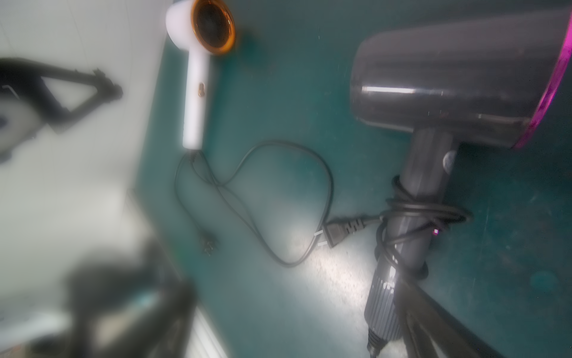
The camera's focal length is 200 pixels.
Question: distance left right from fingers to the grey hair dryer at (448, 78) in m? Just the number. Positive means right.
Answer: 0.101

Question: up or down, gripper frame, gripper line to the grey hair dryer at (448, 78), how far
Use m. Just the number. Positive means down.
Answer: -0.082

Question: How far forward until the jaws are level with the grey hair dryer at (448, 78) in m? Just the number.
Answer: 0.083

